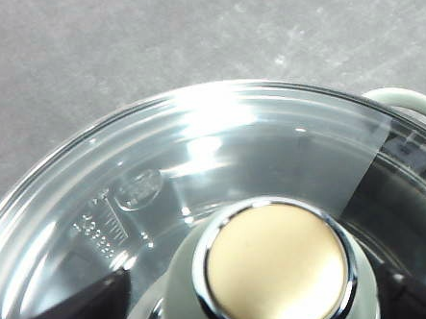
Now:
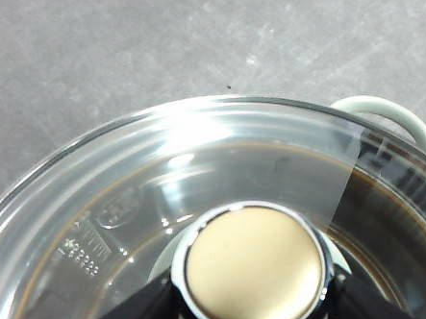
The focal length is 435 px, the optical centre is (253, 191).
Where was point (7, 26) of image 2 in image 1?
[42, 19]
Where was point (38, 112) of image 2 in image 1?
[67, 102]
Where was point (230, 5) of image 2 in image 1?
[261, 6]
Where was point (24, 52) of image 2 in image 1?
[57, 44]
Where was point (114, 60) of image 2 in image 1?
[144, 55]
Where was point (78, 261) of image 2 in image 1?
[94, 241]
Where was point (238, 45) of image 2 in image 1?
[267, 45]
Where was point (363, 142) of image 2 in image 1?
[391, 133]
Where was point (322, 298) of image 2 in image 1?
moved
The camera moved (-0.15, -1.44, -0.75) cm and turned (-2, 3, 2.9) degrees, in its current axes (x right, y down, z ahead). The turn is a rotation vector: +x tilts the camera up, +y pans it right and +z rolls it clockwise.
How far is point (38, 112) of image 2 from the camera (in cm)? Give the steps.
In image 1: (67, 102)
Lens distortion: small
Corrected for the turn = (67, 102) rotated by (2, -3, -2.9) degrees = (33, 94)
Disparity in y = 94 − 112 = -18 px
Pixels from centre = 94 − 191 = -97 px
Depth = (focal length × move down − pixels from centre × move ahead) ÷ disparity = (435 × (-1.44) − (-97) × (-0.75)) ÷ (-18) = (-626.4 − 72.75) ÷ (-18) = -699.15 ÷ (-18) = 38.8 cm
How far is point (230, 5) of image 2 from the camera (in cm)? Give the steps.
In image 1: (261, 6)
Lens distortion: small
Corrected for the turn = (261, 6) rotated by (2, -3, -2.9) degrees = (228, -12)
Disparity in y = -12 − 5 = -17 px
Pixels from centre = -12 − 191 = -203 px
Depth = (focal length × move down − pixels from centre × move ahead) ÷ disparity = (435 × (-1.44) − (-203) × (-0.75)) ÷ (-17) = (-626.4 − 152.25) ÷ (-17) = -778.65 ÷ (-17) = 45.8 cm
